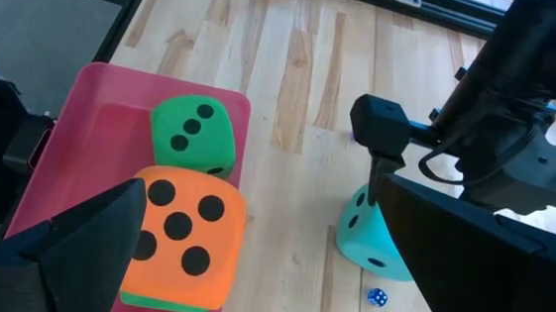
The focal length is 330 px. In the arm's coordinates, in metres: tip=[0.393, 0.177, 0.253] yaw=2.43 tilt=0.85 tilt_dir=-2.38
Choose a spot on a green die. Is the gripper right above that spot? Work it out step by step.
Green die: pixel (193, 137)
Going straight down, the gripper lands at: (236, 248)
Offset right in the image ≈ -0.034 m
Offset up in the image ≈ 0.113 m
Image right, in the arm's axes = (cos(yaw), sin(yaw)) = (cos(2.43), sin(2.43)) = (-0.757, 0.653)
Image up, in the arm's axes = (-sin(yaw), cos(yaw)) = (-0.653, -0.757)
Move = offset right × image right + offset up × image up = -0.034 × (-0.757, 0.653) + 0.113 × (-0.653, -0.757) = (-0.048, -0.108) m
Target = tip + move = (0.393, 0.177) + (-0.048, -0.108) = (0.345, 0.069) m
Distance to move = √((-0.048)² + (-0.108)²) = 0.118 m
Lined up (within 0.02 m)? 0.118 ≥ 0.02, so no
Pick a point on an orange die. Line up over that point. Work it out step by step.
Orange die: pixel (183, 241)
Going straight down, the gripper lands at: (236, 248)
Offset right in the image ≈ -0.032 m
Offset up in the image ≈ 0.002 m
Image right, in the arm's axes = (cos(yaw), sin(yaw)) = (cos(2.43), sin(2.43)) = (-0.757, 0.653)
Image up, in the arm's axes = (-sin(yaw), cos(yaw)) = (-0.653, -0.757)
Move = offset right × image right + offset up × image up = -0.032 × (-0.757, 0.653) + 0.002 × (-0.653, -0.757) = (0.023, -0.022) m
Target = tip + move = (0.393, 0.177) + (0.023, -0.022) = (0.416, 0.155) m
Distance to move = √(0.023² + (-0.022)²) = 0.032 m
Lined up already (within 0.02 m)? 0.032 ≥ 0.02, so no
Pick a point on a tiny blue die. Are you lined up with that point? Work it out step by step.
Tiny blue die: pixel (377, 297)
Going straight down, the gripper lands at: (236, 248)
Offset right in the image ≈ 0.171 m
Offset up in the image ≈ -0.021 m
Image right, in the arm's axes = (cos(yaw), sin(yaw)) = (cos(2.43), sin(2.43)) = (-0.757, 0.653)
Image up, in the arm's axes = (-sin(yaw), cos(yaw)) = (-0.653, -0.757)
Move = offset right × image right + offset up × image up = 0.171 × (-0.757, 0.653) + (-0.021) × (-0.653, -0.757) = (-0.116, 0.128) m
Target = tip + move = (0.393, 0.177) + (-0.116, 0.128) = (0.277, 0.305) m
Distance to move = √((-0.116)² + 0.128²) = 0.173 m
Lined up (within 0.02 m)? 0.173 ≥ 0.02, so no
